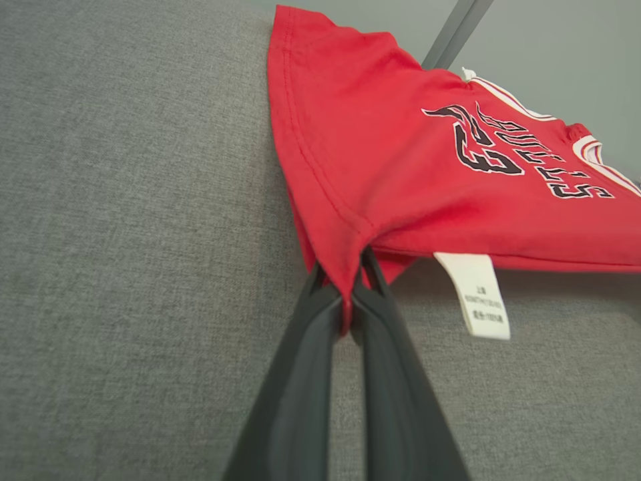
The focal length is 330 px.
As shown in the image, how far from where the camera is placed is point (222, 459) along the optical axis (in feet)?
0.341

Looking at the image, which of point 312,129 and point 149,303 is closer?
point 149,303

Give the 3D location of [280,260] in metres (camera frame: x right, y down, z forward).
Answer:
(-0.018, 0.009, 0.144)

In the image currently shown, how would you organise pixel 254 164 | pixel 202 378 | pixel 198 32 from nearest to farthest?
pixel 202 378 < pixel 254 164 < pixel 198 32

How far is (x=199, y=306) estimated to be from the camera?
124mm

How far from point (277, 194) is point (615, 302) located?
9.67 inches

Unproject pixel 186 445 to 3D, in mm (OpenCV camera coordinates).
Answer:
(-42, 64, 103)

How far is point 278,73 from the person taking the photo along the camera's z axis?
8.43 inches

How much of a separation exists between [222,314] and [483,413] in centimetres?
12.1

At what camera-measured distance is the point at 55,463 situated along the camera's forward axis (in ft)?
0.297

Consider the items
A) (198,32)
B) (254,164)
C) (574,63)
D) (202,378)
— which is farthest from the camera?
(574,63)

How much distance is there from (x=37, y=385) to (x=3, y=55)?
0.161 meters

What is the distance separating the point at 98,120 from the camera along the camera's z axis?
0.150 metres

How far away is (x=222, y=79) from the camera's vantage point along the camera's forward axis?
197 millimetres

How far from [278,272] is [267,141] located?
0.261ft

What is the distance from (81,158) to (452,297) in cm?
18.4

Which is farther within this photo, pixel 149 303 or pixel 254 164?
pixel 254 164

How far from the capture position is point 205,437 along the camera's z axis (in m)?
0.105

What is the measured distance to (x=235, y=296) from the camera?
5.12 inches

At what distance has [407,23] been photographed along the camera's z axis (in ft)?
1.848

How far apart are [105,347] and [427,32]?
69.2cm

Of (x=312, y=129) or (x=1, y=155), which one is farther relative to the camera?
(x=312, y=129)

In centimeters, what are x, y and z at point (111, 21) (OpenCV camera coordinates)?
(-13.1, -13.7, 19.6)
